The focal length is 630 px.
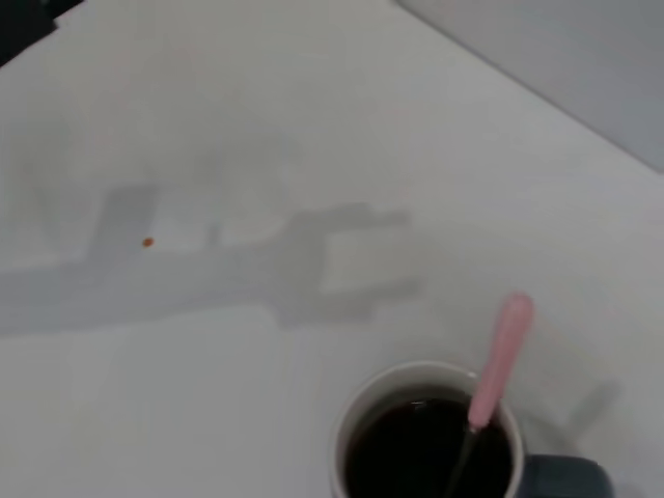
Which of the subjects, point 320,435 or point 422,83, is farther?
point 422,83

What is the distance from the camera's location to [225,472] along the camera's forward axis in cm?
36.0

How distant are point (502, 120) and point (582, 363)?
0.200 m

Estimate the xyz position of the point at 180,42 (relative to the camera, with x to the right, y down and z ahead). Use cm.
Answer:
(-15.7, -20.6, 62.4)

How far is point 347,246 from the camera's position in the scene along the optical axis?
1.431 ft

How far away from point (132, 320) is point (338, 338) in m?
0.149

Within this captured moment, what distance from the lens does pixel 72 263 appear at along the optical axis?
0.481 meters

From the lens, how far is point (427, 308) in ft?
1.295

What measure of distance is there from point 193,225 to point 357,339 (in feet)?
0.546

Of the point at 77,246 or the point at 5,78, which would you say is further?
the point at 5,78

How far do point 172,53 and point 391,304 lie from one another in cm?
36.8

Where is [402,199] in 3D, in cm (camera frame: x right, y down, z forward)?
(4.5, -3.7, 45.0)

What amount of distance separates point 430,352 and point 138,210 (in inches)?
10.34

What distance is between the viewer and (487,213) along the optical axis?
0.428 m

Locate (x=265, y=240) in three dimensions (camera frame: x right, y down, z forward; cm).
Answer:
(-5.4, -0.7, 45.4)

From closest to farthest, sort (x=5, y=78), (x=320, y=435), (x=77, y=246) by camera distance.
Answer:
(x=320, y=435) < (x=77, y=246) < (x=5, y=78)

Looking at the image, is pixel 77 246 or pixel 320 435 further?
pixel 77 246

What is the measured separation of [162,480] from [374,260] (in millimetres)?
187

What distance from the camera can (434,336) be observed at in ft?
1.254

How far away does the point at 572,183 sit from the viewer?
428mm

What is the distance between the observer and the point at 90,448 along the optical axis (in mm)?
386

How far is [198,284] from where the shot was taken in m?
0.443

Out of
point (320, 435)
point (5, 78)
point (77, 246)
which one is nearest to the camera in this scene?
point (320, 435)
